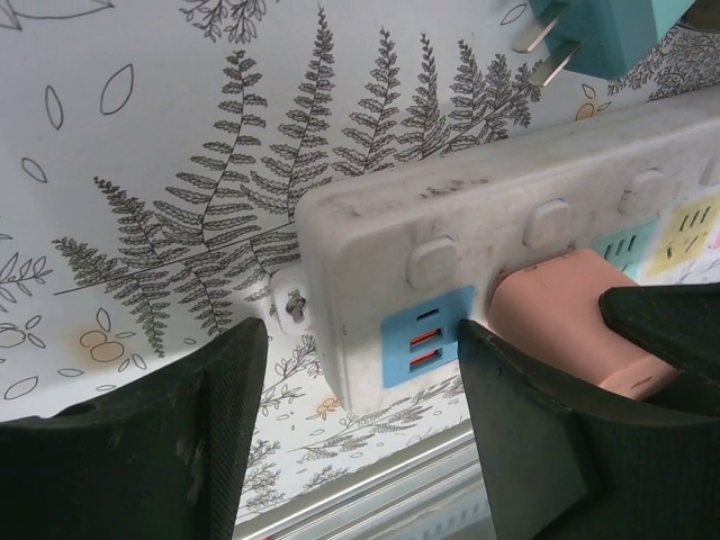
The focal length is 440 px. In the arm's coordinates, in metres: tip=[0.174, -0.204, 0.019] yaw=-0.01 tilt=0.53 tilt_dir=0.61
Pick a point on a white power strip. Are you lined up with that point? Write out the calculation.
White power strip: at (408, 246)
Spot straight below the gripper: (359, 326)
Offset right in the image ~ 0.008 m
Offset up in the image ~ 0.038 m
Image right, in the arm's axes = (cos(yaw), sin(yaw)) = (cos(-0.01), sin(-0.01)) = (1.000, -0.010)
Image up, in the arm's axes = (-sin(yaw), cos(yaw)) = (0.010, 1.000)
Move = offset right * image right + offset up * image up = 0.008 * (1.000, -0.010) + 0.038 * (0.010, 1.000) = (0.008, 0.038) m
New position = tip + move = (0.174, -0.204) + (0.008, 0.038) = (0.182, -0.166) m
Distance to move = sqrt(0.008**2 + 0.038**2) = 0.039 m
Lined up (within 0.02 m)? 0.039 >= 0.02, so no
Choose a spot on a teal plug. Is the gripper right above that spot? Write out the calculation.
Teal plug: at (599, 38)
Spot straight below the gripper: (359, 326)
Offset right in the image ~ 0.069 m
Offset up in the image ~ 0.085 m
Image right, in the arm's axes = (cos(yaw), sin(yaw)) = (cos(-0.01), sin(-0.01)) = (1.000, -0.010)
Image up, in the arm's axes = (-sin(yaw), cos(yaw)) = (0.010, 1.000)
Move = offset right * image right + offset up * image up = 0.069 * (1.000, -0.010) + 0.085 * (0.010, 1.000) = (0.070, 0.084) m
New position = tip + move = (0.174, -0.204) + (0.070, 0.084) = (0.244, -0.120) m
Distance to move = sqrt(0.070**2 + 0.084**2) = 0.109 m
Lined up (within 0.02 m)? 0.109 >= 0.02, so no
